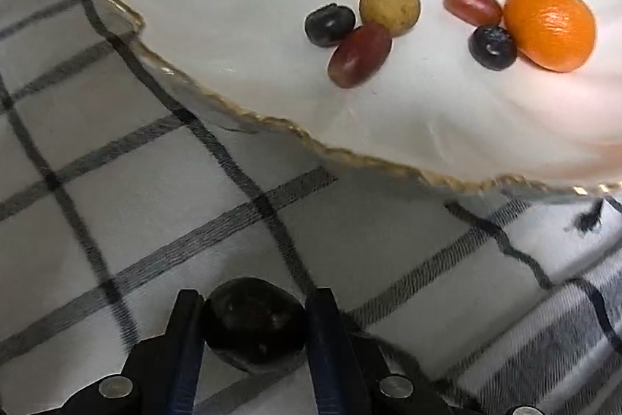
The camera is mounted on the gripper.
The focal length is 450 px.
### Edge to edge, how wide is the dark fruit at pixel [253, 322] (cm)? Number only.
2.7

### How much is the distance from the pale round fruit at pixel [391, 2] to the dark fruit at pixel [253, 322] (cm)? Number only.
13.6

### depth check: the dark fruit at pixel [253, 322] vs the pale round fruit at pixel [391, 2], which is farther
pale round fruit

